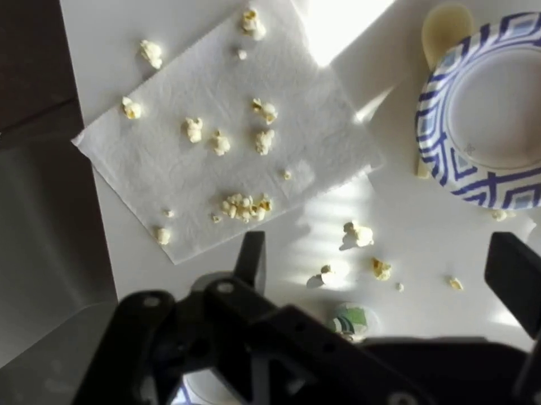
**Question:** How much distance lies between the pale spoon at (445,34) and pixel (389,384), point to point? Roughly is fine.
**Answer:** 0.31 metres

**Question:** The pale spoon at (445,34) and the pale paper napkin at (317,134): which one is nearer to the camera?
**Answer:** the pale spoon

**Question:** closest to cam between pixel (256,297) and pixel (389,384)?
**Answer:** pixel (389,384)

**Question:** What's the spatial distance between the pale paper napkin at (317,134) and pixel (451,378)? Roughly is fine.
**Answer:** 0.32 metres

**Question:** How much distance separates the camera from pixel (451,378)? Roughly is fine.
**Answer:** 0.08 metres

